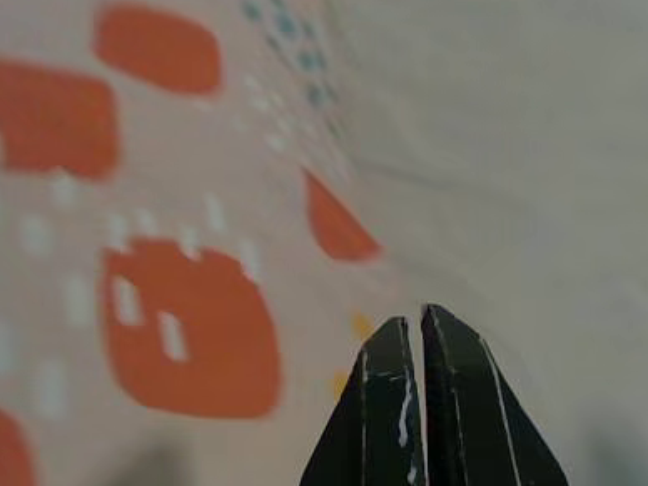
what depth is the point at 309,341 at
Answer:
It's about 26.2cm away.
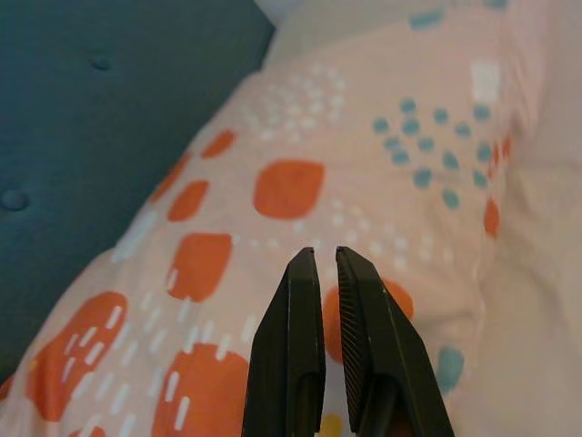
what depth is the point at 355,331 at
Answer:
It's about 8.0cm away.
